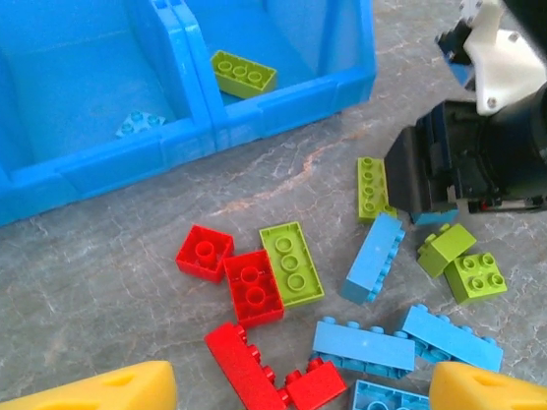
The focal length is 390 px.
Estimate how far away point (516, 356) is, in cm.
27.5
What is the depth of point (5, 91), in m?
0.331
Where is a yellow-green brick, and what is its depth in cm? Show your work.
Location: (243, 74)
Edges: (235, 97), (247, 60)
Apparent span = √((247 - 235)² + (97 - 60)²) = 39 px
Actual span ≈ 4.0 cm
Distance from the camera = focal length · actual span / apparent span = 390 · 4.0 / 39 = 40.0 cm
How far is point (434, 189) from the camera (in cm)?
25.1
